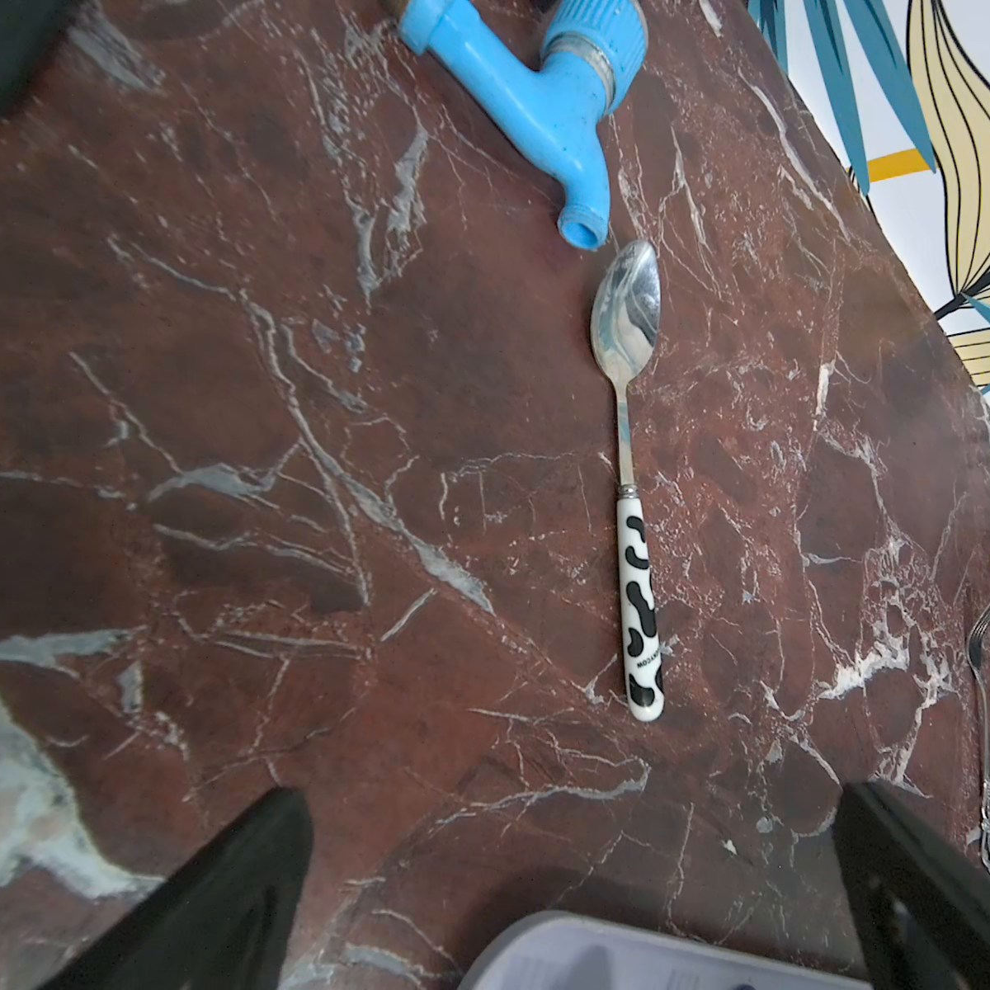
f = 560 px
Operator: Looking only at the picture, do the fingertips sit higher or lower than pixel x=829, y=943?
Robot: higher
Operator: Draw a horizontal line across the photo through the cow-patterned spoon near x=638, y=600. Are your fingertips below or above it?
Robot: below
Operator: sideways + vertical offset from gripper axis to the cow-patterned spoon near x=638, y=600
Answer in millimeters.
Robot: right by 26 millimeters, down by 47 millimeters
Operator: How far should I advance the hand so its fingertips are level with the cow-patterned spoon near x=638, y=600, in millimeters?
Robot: 116 millimeters
